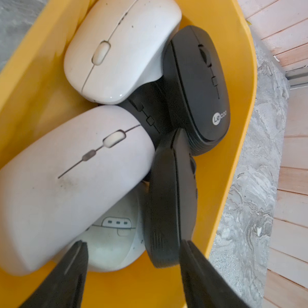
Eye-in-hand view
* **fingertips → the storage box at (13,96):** 9.1 cm
